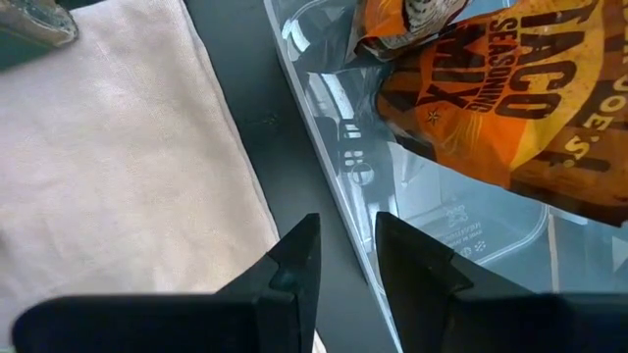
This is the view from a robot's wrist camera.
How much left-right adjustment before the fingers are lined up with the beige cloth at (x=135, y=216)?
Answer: Roughly 9.7cm left.
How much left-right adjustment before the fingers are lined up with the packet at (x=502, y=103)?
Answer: Roughly 4.7cm right.
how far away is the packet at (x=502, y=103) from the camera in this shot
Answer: Close to 9.6cm.
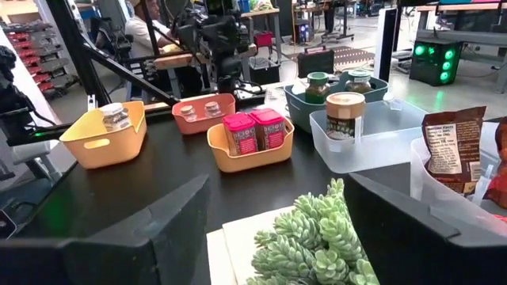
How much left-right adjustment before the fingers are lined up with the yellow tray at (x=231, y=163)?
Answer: Roughly 5.0cm left.
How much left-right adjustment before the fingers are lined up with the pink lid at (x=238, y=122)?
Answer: Roughly 3.8cm left.
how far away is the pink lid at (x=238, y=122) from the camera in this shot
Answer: Close to 45.6cm.
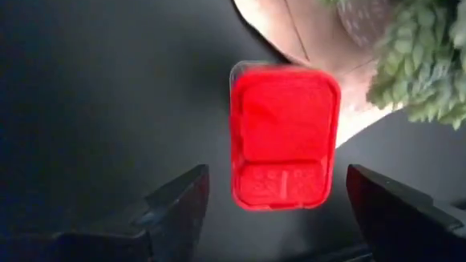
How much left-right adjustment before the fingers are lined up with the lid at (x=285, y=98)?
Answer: Roughly 0.1cm right.
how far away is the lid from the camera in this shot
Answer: Close to 10.6cm.
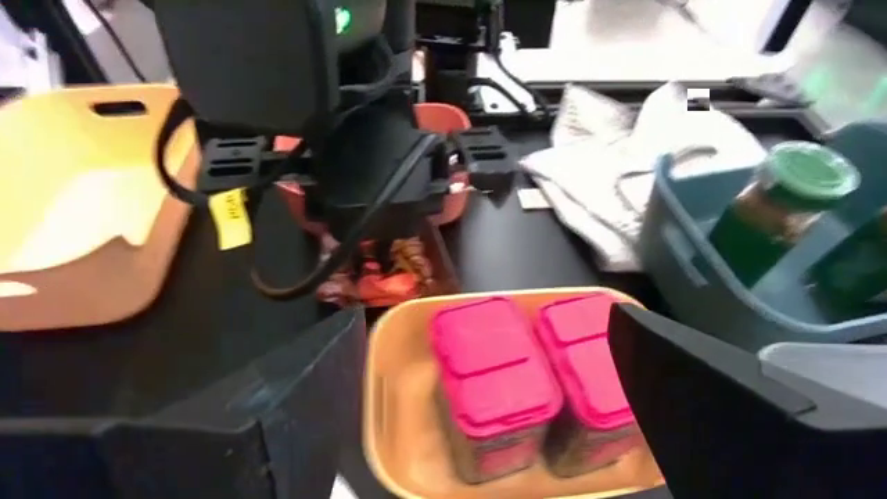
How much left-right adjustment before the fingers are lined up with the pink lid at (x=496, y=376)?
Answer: Roughly 1.3cm right.
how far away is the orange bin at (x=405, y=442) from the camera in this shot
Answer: Close to 26.0cm.
